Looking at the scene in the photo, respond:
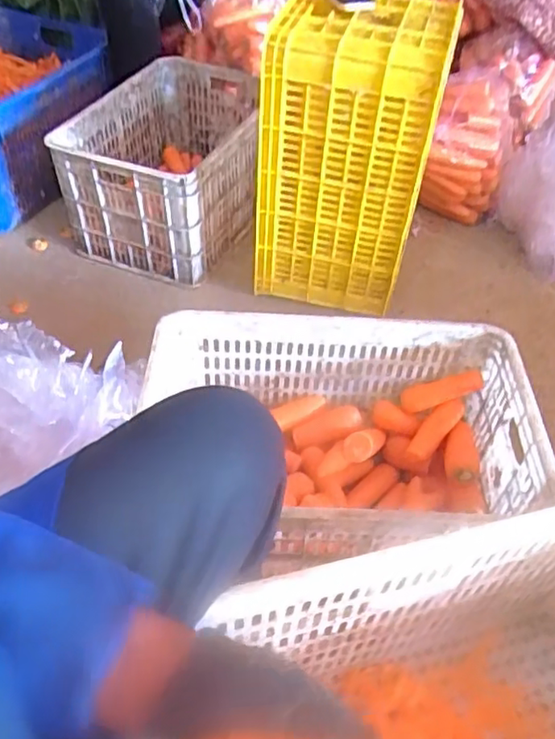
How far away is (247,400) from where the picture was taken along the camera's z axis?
0.535 metres

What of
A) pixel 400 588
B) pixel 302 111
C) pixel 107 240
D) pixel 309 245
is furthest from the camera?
pixel 107 240

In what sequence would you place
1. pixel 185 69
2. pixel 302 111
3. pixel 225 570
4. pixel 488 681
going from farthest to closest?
1. pixel 185 69
2. pixel 302 111
3. pixel 488 681
4. pixel 225 570

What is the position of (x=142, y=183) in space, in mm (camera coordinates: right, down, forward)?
(-275, -369, 1282)

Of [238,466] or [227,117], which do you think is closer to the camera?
[238,466]

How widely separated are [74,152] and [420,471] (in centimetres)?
95.0

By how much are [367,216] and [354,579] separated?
80.0 cm

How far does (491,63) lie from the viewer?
1.684 metres

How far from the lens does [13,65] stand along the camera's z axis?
5.634 feet

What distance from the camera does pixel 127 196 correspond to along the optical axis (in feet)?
4.354

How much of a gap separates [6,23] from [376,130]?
1.312 m

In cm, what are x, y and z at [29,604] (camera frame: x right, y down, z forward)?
(-13.7, 13.0, 32.2)

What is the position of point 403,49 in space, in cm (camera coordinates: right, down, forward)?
(19.7, -49.8, 102.9)

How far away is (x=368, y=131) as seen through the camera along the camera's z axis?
1.101 metres

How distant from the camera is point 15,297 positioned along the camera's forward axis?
1433 millimetres

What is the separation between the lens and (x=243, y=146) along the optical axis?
4.591 feet

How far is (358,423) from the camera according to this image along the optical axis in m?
0.985

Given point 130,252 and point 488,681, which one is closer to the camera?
point 488,681

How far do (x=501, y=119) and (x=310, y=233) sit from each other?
0.556 metres

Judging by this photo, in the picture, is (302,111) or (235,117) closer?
(302,111)

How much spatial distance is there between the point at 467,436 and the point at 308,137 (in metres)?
0.587

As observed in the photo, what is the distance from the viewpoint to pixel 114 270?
1.458 m

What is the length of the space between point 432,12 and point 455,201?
54.5 centimetres
